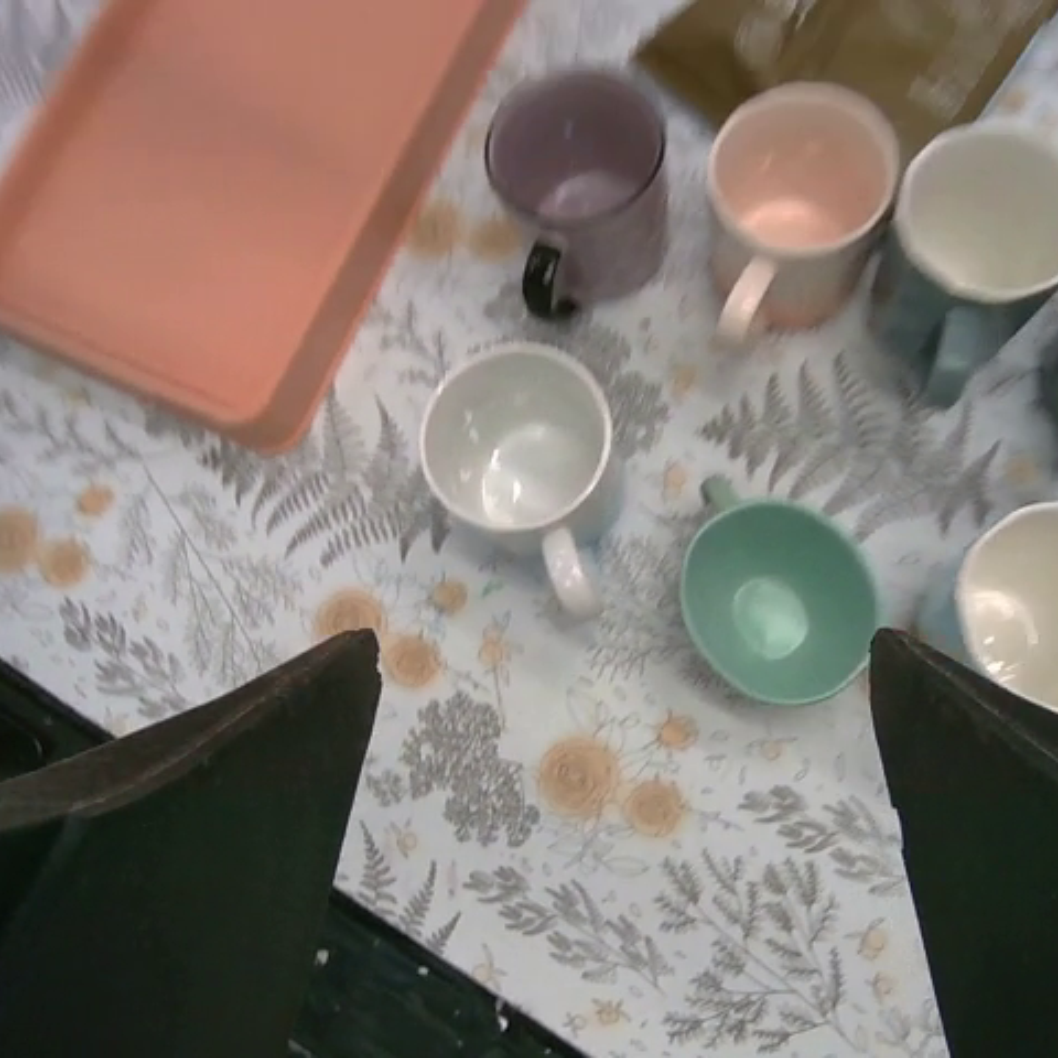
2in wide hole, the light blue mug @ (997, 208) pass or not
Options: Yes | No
No
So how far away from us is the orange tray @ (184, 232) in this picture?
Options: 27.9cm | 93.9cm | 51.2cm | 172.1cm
51.2cm
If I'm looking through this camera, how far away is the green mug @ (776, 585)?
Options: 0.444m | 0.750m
0.444m
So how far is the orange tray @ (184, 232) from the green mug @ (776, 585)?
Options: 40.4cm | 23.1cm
40.4cm
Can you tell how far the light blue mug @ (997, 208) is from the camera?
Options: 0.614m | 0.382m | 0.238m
0.382m
